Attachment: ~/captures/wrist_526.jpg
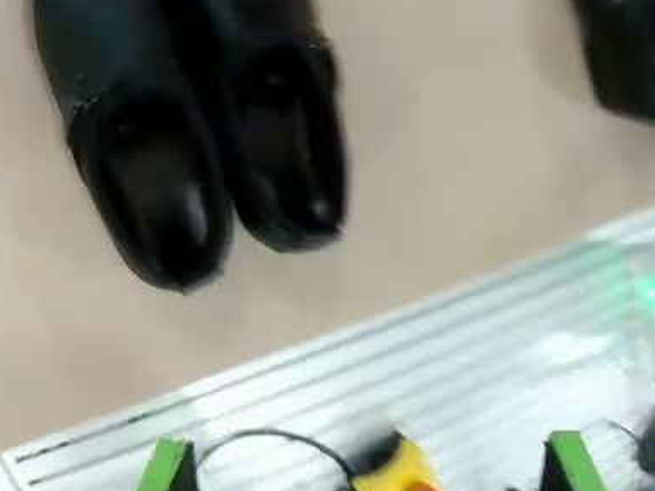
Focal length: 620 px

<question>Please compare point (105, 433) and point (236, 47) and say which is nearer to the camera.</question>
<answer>Point (236, 47).</answer>
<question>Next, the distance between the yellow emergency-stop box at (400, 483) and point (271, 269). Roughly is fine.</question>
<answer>Roughly 313 mm.</answer>
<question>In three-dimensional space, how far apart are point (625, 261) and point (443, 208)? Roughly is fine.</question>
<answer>Roughly 388 mm.</answer>
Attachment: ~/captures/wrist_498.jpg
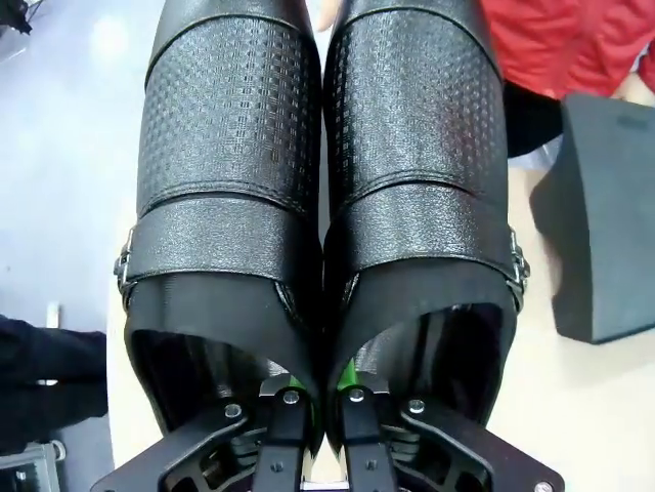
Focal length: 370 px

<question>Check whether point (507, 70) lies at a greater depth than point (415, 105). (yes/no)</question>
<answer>Yes.</answer>
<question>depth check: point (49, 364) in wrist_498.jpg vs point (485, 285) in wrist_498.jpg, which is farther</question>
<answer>Point (49, 364) in wrist_498.jpg.</answer>
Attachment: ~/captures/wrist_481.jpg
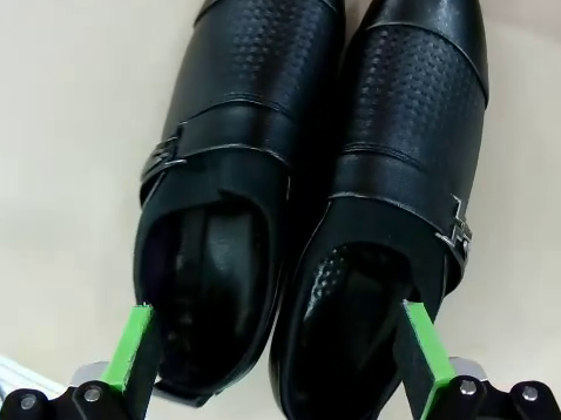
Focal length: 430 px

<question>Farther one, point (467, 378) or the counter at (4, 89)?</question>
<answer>The counter at (4, 89).</answer>
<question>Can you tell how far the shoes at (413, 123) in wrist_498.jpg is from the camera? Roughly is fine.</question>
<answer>Roughly 111 mm.</answer>
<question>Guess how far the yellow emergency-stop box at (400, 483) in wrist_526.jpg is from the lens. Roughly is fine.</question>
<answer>Roughly 611 mm.</answer>
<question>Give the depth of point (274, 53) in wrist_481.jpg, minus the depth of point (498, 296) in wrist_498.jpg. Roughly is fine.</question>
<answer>85 mm.</answer>
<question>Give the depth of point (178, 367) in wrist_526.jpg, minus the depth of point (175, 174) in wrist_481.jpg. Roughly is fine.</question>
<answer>255 mm.</answer>
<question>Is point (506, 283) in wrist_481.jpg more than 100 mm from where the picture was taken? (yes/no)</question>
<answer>Yes.</answer>
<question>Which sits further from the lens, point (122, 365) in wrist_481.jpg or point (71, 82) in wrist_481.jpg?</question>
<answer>Point (71, 82) in wrist_481.jpg.</answer>
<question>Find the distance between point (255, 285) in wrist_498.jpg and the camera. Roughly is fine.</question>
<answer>Roughly 100 mm.</answer>
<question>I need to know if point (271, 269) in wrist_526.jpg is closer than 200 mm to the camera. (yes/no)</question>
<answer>No.</answer>
